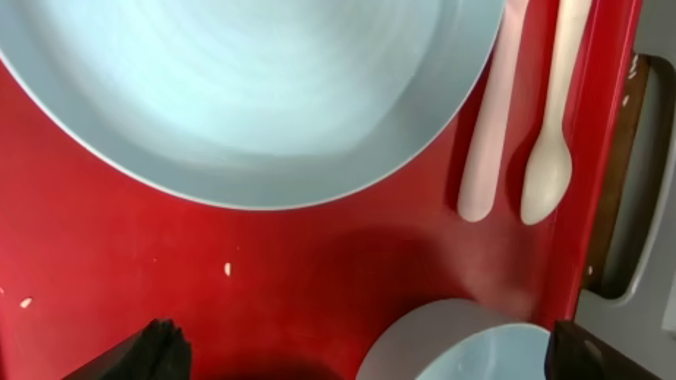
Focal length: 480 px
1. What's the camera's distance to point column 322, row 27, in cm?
Approx. 18.7 centimeters
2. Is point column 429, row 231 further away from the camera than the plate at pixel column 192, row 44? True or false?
True
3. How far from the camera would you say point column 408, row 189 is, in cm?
Approx. 22.6 centimeters
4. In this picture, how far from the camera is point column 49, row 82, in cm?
Approx. 15.0 centimeters
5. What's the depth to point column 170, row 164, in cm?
Approx. 17.4 centimeters
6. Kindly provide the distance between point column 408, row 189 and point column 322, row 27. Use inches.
Approx. 3.4 inches
